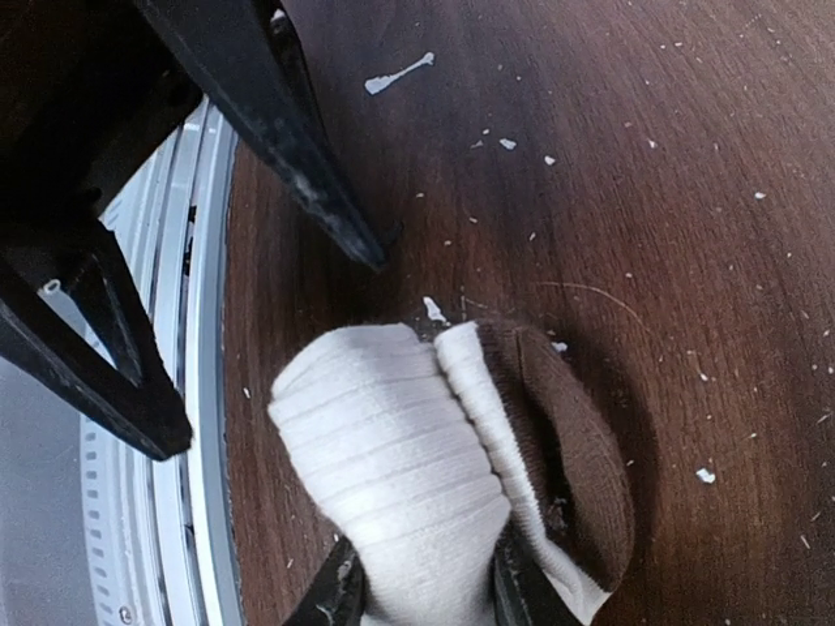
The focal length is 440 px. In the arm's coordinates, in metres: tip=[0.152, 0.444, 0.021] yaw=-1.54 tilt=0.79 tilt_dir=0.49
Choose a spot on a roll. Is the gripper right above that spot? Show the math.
Roll: pixel (392, 457)
Where the gripper would land: (430, 547)
Error right in the picture: about 0.004 m
Error up in the picture: about 0.023 m
Picture right, in the arm's axes = (cos(yaw), sin(yaw)) = (cos(-1.54), sin(-1.54)) = (0.031, -1.000)
Picture up, in the arm's axes = (-sin(yaw), cos(yaw)) = (1.000, 0.031)
Move = error right * picture right + error up * picture up = 0.004 * (0.031, -1.000) + 0.023 * (1.000, 0.031) = (0.023, -0.003) m
Target = tip + move = (0.152, 0.444) + (0.023, -0.003) = (0.175, 0.441) m
Length of the move = sqrt(0.023^2 + (-0.003)^2) = 0.023 m
Lined up (within 0.02 m)? 0.023 >= 0.02, so no
